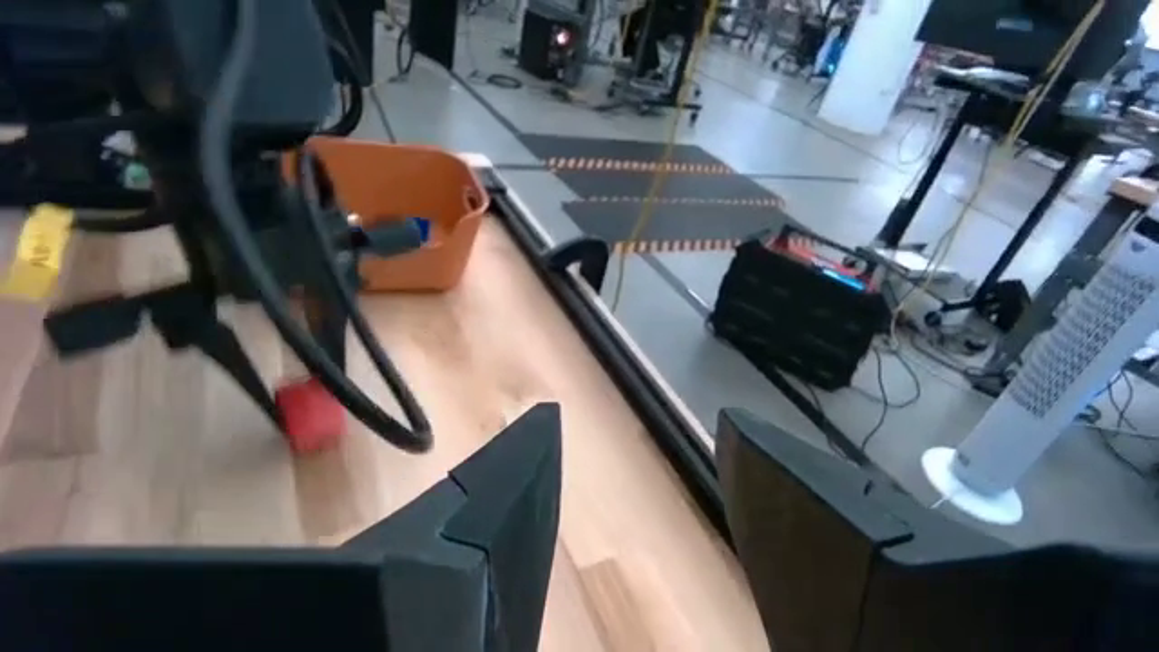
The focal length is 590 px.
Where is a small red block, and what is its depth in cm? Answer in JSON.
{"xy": [312, 410], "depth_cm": 34.5}
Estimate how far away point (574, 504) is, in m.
0.353
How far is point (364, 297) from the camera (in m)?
0.474
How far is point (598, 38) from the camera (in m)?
4.792
